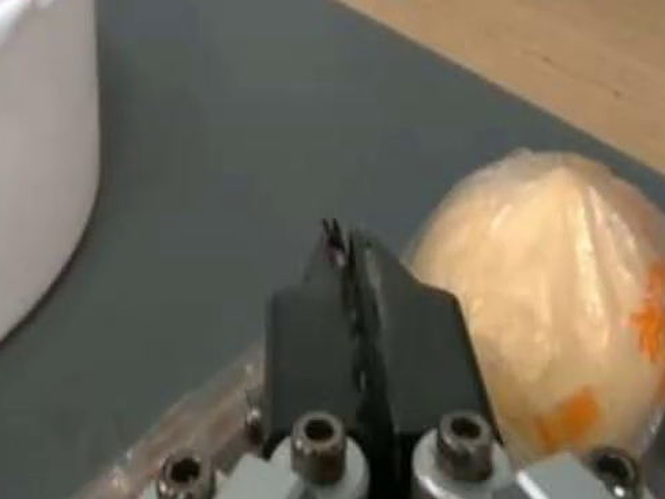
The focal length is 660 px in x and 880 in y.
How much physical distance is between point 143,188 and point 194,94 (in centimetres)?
6.2

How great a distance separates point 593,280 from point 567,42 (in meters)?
0.217

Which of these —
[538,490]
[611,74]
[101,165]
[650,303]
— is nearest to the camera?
[538,490]

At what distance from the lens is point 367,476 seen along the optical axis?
94 millimetres

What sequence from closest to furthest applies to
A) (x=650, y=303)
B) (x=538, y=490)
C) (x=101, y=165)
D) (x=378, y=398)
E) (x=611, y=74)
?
(x=538, y=490)
(x=378, y=398)
(x=650, y=303)
(x=101, y=165)
(x=611, y=74)

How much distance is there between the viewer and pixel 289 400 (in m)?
0.103

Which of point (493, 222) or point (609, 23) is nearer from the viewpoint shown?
point (493, 222)

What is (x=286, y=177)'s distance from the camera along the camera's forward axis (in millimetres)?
288

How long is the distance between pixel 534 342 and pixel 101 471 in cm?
12.6

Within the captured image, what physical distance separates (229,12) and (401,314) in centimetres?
29.8

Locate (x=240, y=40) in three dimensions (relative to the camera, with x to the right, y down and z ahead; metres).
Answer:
(-0.051, -0.086, 0.364)

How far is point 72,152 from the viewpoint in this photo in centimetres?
23.6

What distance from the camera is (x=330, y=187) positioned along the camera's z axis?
284 mm

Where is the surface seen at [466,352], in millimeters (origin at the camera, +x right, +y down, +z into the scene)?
(22, 13, 113)

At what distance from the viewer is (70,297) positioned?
0.241m

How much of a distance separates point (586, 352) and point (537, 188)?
0.122ft

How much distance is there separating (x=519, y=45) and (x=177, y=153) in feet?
0.624

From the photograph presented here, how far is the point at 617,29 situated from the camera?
382mm

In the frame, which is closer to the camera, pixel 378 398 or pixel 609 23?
pixel 378 398

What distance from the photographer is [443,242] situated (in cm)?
19.7

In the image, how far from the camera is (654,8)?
397mm

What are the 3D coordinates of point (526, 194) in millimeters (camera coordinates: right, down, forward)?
(55, -12, 193)

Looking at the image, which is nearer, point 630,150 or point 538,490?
point 538,490
